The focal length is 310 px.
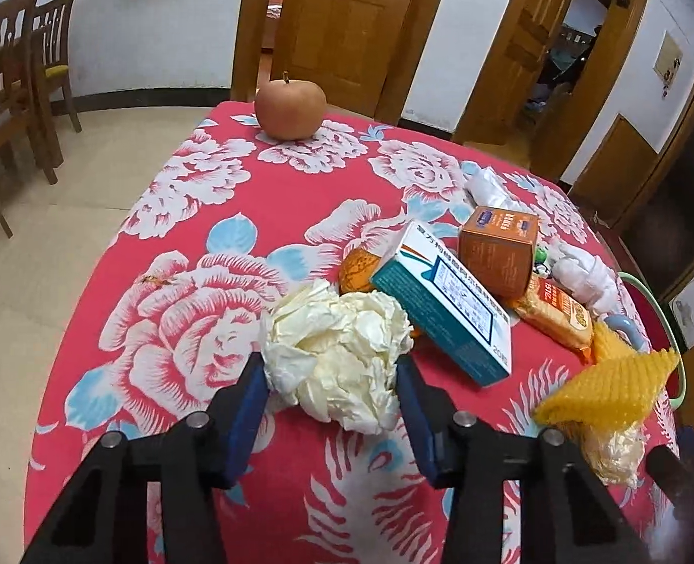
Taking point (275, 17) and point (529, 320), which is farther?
point (275, 17)

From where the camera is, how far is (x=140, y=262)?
0.516 feet

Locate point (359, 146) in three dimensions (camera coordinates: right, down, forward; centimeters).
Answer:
(1.4, -14.3, 30.7)

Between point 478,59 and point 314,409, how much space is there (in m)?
1.898

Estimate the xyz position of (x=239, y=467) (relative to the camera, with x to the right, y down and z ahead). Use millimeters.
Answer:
(-29, 51, 70)

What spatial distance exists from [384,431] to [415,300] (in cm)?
6.3

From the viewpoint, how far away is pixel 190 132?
1.292 meters

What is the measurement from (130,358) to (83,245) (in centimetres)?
104.2

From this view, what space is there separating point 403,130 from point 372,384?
1.192 ft

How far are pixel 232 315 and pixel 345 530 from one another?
0.119 meters

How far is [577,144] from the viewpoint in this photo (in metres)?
1.618

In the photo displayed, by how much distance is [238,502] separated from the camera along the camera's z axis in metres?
0.098

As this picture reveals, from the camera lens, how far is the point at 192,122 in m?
1.362

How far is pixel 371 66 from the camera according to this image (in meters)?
1.554

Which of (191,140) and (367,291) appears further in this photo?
(191,140)

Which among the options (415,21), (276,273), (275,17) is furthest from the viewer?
(275,17)

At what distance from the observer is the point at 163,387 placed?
0.390 ft

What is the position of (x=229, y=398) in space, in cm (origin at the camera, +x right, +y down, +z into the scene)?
(-3.6, 3.6, 8.6)

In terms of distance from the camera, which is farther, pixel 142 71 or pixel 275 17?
pixel 275 17

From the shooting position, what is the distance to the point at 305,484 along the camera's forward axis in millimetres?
110

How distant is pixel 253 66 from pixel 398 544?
1.989 meters

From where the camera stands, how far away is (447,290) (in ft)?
0.470

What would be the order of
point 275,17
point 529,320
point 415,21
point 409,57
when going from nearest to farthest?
point 529,320 → point 415,21 → point 409,57 → point 275,17
